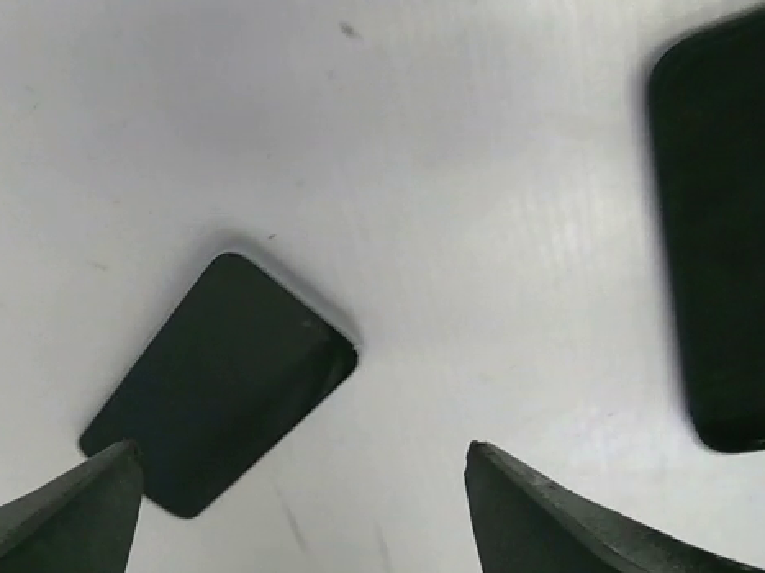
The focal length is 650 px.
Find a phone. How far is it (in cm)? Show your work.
Position in the image: (243, 359)
Edges: (149, 343), (277, 441)
Size in pixels = √((277 − 149)² + (441 − 343)²) = 161 px
True size ≈ 7.0 cm
Distance = focal length × true size ÷ size in pixels = 650 × 7.0 ÷ 161 = 28.3 cm
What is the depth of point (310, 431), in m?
0.289
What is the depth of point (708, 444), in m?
0.251
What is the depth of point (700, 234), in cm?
20.8
